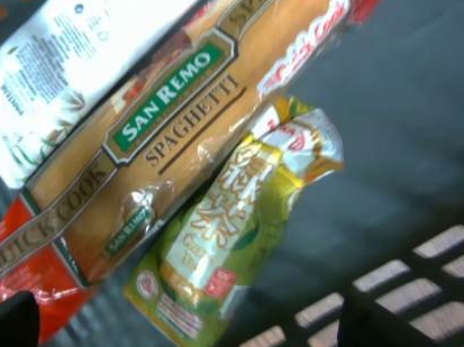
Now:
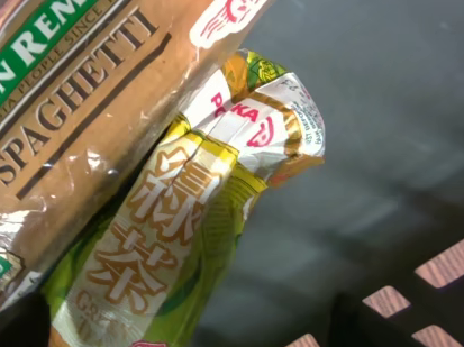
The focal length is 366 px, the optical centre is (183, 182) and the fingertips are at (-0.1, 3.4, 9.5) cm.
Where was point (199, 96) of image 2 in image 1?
[260, 120]
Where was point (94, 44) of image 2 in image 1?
[204, 92]
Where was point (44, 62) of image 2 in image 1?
[175, 102]
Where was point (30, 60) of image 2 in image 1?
[167, 101]
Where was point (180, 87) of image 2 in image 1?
[250, 114]
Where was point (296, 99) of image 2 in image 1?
[320, 123]
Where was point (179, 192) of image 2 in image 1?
[248, 173]
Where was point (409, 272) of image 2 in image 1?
[409, 250]
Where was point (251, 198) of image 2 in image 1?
[294, 192]
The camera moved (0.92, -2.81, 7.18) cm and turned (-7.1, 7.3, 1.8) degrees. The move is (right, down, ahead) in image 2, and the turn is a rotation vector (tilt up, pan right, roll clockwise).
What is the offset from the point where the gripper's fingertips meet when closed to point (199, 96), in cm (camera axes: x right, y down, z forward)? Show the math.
Match in image 1: (260, 120)
Lens distortion: small
Without the rotation = (260, 120) rotated by (7.1, -7.3, -1.8) degrees = (211, 72)
Parallax in y = 72 - 96 = -24 px
Pixels from centre = 72 - 182 = -110 px
Depth = (focal length · move down - pixels from centre · move ahead) / parallax = (366 · (-2.81) - (-110) · 7.18) / (-24) = (-1028.46 - (-789.8)) / (-24) = -238.66 / (-24) = 9.9 cm
Right of the camera = (x - centre x) · depth / focal length = (199 - 183) · 9.9 / 366 = 0.4 cm
Down from the camera = (y - centre y) · depth / focal length = (96 - 182) · 9.9 / 366 = -2.3 cm
From the fingertips = (right, down, depth) - fingertips = (0.4, -2.3, 9.9) - (-0.1, 3.4, 9.5) = (0.5, -5.7, 0.4) cm
Between the fingers? no
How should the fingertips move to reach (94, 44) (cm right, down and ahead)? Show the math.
Match in image 1: (204, 92)
Lens distortion: small
Without the rotation = (204, 92) rotated by (7.1, -7.3, -1.8) degrees = (153, 42)
Parallax in x = 153 - 94 = 59 px
Pixels from centre = 153 - 183 = -30 px
Depth = (focal length · move right - pixels from centre · move ahead) / parallax = (366 · 0.92 - (-30) · 7.18) / 59 = (336.72 - (-215.4)) / 59 = 552.12 / 59 = 9.4 cm
Right of the camera = (x - centre x) · depth / focal length = (94 - 183) · 9.4 / 366 = -2.3 cm
Down from the camera = (y - centre y) · depth / focal length = (44 - 182) · 9.4 / 366 = -3.5 cm
From the fingertips = (right, down, depth) - fingertips = (-2.3, -3.5, 9.4) - (-0.1, 3.4, 9.5) = (-2.2, -6.9, -0.1) cm
Between the fingers? no
